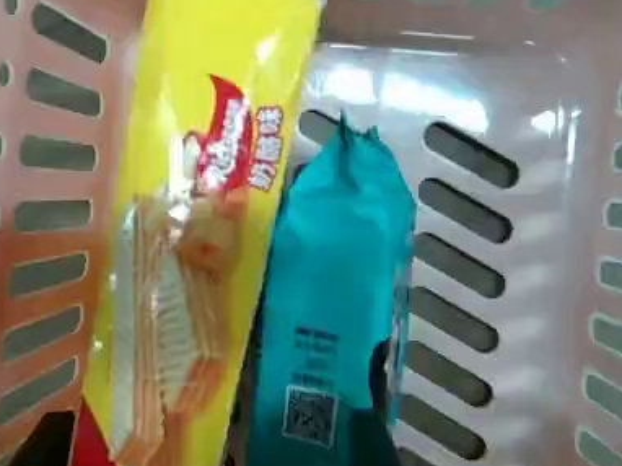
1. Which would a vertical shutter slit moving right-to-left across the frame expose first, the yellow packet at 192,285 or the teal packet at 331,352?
the teal packet
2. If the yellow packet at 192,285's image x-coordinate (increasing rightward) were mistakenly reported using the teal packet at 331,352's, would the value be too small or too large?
too large
